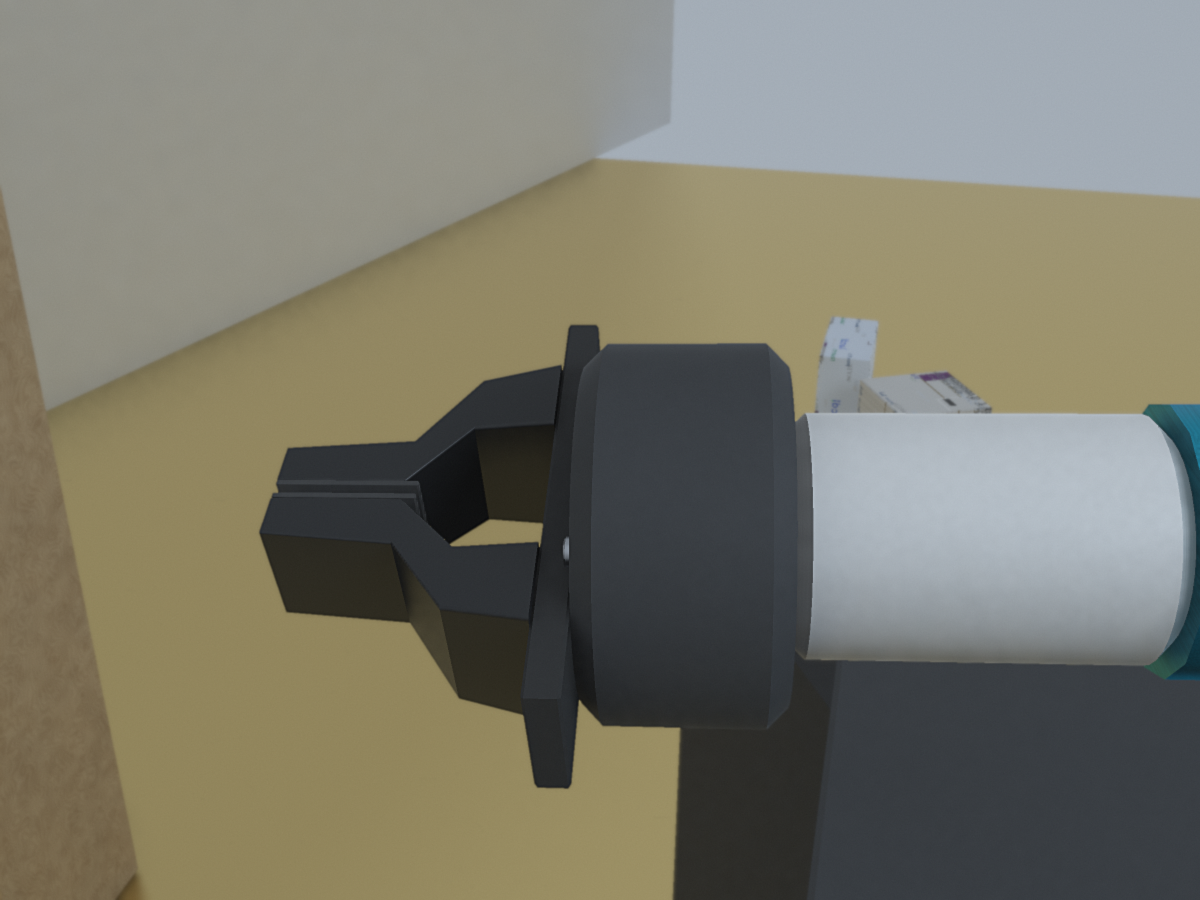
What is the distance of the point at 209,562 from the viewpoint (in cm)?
220.4

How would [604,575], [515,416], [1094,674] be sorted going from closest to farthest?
[604,575] → [515,416] → [1094,674]

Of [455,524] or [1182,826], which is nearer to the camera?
[455,524]

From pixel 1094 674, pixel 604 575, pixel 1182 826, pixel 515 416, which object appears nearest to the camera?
pixel 604 575

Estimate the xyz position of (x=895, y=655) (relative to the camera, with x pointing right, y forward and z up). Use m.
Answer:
(0.049, 0.218, -0.034)

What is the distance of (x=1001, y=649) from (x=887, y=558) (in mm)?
26

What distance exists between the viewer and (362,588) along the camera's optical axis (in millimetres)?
227

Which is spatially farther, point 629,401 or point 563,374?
point 563,374

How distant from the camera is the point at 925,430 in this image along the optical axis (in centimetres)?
21.5

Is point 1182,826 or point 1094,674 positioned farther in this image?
point 1094,674

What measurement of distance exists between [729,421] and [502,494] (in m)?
0.060

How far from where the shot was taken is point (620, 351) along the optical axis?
0.219 metres

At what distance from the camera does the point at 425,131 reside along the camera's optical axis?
3703mm

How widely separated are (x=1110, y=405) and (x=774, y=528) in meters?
2.808

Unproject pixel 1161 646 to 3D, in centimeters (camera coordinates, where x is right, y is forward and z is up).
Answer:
(9.0, 21.0, -3.1)

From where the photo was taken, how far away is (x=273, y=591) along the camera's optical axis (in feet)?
6.975

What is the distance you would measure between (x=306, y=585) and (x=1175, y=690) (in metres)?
0.331

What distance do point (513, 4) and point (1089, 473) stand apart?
13.133 feet

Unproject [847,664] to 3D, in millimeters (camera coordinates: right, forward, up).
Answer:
(86, 456, -74)

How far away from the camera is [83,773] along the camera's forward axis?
1.438 metres

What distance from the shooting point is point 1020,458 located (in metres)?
0.209

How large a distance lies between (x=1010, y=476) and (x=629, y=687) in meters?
0.069

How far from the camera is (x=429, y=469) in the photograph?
0.758ft
